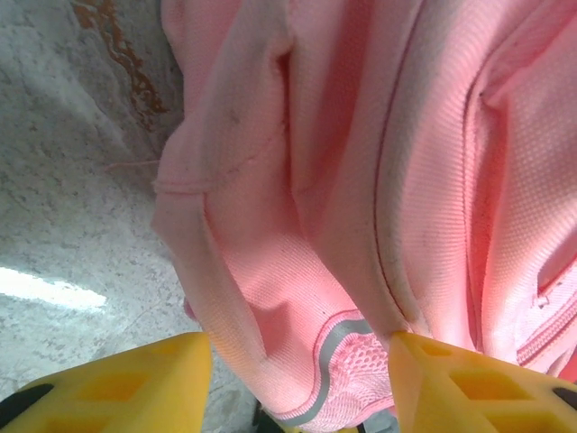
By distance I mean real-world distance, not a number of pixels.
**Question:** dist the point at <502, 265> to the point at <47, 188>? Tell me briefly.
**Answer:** It comes to 12.4 centimeters.

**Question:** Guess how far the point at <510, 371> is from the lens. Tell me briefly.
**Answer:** Roughly 6.8 centimeters.

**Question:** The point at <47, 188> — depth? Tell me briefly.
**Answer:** I'd say 9.7 centimeters.

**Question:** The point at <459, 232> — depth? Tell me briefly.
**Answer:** 8.9 centimeters or so.

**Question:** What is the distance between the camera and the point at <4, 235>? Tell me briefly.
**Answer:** The point at <4, 235> sits about 9.4 centimeters away.

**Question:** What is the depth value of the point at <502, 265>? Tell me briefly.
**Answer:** I'd say 9.2 centimeters.

